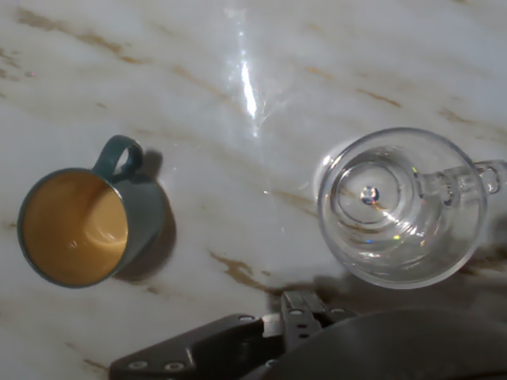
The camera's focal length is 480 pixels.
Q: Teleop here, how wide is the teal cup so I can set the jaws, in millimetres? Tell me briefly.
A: 79 millimeters or so.
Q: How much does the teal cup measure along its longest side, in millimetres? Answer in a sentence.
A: It's about 121 millimeters long.
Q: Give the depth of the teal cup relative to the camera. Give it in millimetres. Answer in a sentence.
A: Its depth is about 432 millimeters.
